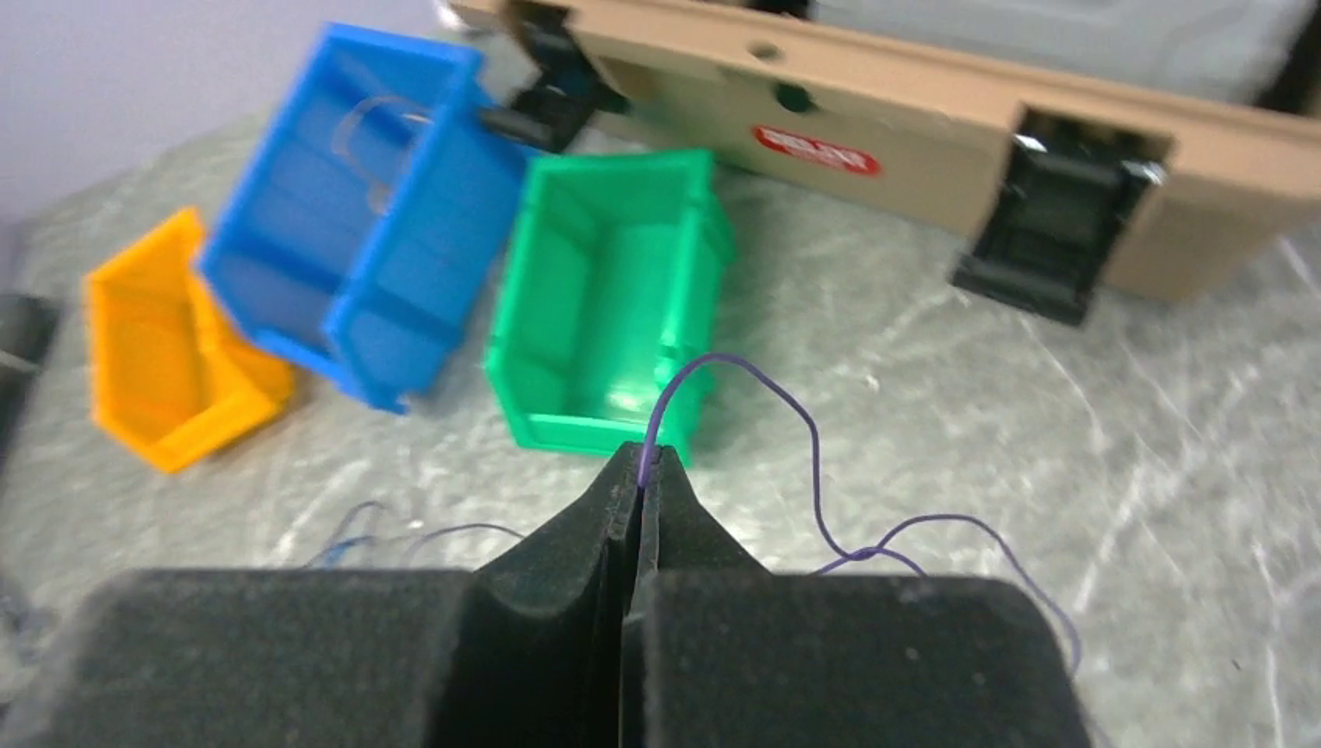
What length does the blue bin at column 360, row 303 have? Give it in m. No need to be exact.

Probably 0.25 m.

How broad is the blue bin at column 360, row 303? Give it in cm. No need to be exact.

Probably around 18 cm.

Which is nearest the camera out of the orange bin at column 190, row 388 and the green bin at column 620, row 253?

Should be the green bin.

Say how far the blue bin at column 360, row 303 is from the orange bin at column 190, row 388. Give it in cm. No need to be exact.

It comes to 29 cm.

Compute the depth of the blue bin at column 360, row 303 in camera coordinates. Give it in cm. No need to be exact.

41 cm, roughly.

